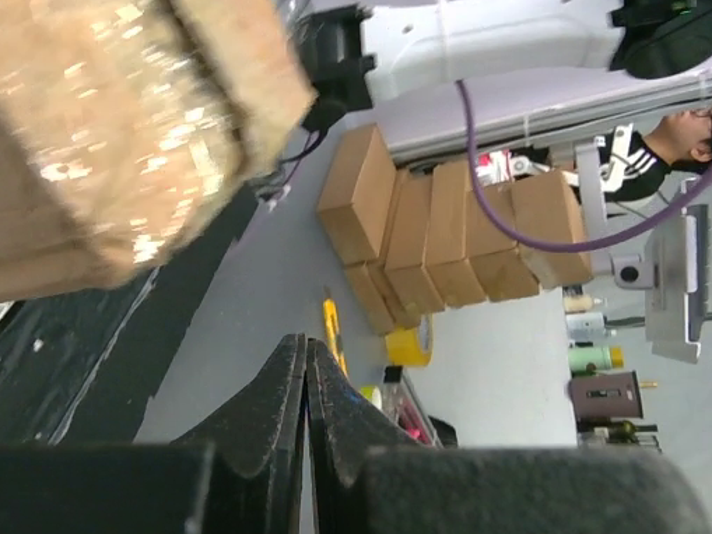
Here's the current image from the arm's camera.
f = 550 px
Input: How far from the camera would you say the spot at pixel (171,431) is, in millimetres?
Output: 394
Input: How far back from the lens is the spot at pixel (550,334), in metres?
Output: 2.594
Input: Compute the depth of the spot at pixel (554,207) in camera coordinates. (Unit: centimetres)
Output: 64.3
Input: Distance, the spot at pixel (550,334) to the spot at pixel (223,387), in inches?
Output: 93.2
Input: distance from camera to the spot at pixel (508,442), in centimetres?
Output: 231.4
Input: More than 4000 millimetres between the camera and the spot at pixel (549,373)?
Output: No
